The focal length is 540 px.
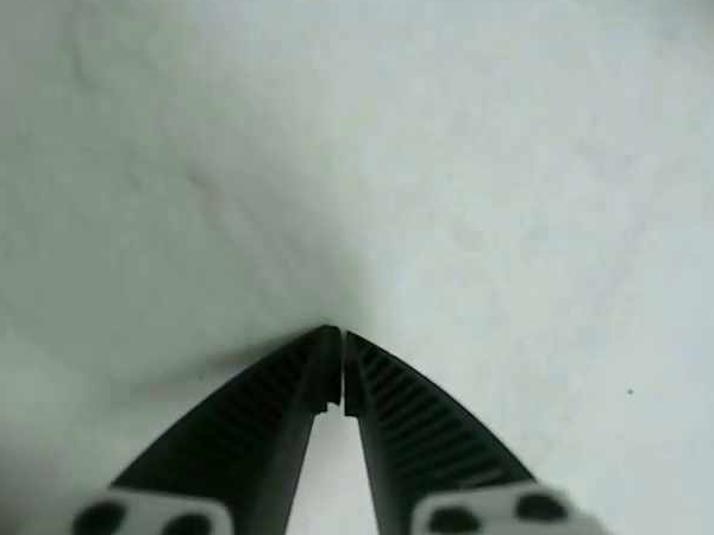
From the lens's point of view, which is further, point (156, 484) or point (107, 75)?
point (107, 75)

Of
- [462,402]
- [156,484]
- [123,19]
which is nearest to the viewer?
[156,484]

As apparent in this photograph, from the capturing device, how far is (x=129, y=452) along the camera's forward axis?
0.394 ft

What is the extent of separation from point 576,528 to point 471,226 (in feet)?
0.220

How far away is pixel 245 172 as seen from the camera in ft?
0.371

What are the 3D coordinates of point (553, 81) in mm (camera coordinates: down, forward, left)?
(-41, 118, -44)

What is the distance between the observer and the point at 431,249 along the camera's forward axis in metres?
0.121

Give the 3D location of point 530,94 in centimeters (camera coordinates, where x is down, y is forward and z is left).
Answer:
(-3.8, 11.8, -3.8)

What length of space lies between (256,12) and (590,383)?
114 millimetres

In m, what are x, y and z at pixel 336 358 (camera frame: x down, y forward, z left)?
(0.020, 0.119, 0.005)

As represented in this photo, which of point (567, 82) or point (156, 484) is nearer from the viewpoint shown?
point (156, 484)

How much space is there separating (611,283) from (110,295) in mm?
114

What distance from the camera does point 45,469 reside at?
11.8cm

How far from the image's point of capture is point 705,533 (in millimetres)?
146

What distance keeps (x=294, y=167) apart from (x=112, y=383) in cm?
6.1

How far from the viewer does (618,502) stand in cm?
14.0

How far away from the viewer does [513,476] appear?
84 millimetres

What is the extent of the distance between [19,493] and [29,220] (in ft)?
0.196

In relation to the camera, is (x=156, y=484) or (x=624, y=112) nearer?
(x=156, y=484)

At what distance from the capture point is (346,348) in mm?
119

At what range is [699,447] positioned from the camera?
0.140 meters

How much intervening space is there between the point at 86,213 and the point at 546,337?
106mm

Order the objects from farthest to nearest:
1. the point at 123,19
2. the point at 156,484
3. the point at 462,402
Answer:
the point at 462,402
the point at 123,19
the point at 156,484
